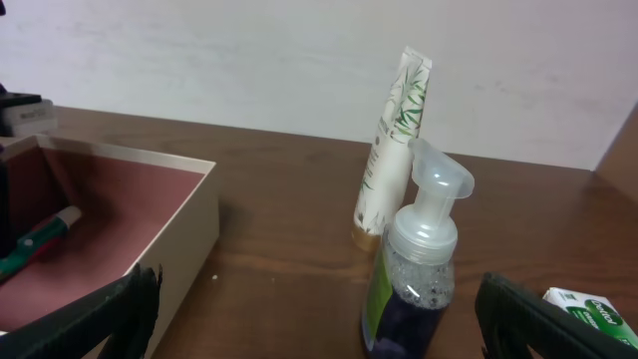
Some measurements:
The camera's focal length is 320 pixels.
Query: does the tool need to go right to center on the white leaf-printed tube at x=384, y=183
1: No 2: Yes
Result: 2: Yes
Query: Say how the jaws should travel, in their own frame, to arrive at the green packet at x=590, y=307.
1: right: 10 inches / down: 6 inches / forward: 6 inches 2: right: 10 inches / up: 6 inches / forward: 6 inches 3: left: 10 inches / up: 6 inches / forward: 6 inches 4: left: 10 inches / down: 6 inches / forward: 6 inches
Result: 1: right: 10 inches / down: 6 inches / forward: 6 inches
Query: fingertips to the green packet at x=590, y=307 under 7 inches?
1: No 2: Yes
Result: 1: No
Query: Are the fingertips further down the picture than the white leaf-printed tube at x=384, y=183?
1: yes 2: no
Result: 1: yes
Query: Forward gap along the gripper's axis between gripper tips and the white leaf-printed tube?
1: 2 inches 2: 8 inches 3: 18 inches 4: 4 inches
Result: 2: 8 inches
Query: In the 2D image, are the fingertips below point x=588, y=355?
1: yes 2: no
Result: 2: no
